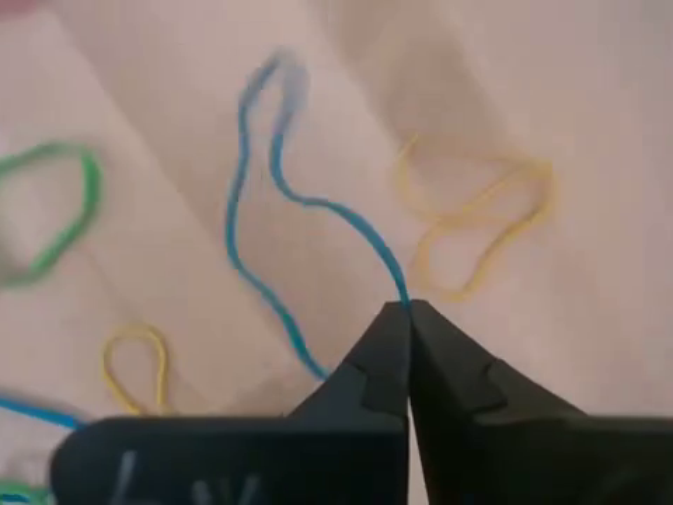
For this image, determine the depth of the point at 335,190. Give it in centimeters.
about 20.3 cm

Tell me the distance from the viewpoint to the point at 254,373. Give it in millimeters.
about 209 mm

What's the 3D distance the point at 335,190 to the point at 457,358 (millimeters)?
about 139 mm

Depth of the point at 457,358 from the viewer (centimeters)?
about 7.4 cm

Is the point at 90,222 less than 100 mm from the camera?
no

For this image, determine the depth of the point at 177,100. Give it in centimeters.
about 19.6 cm

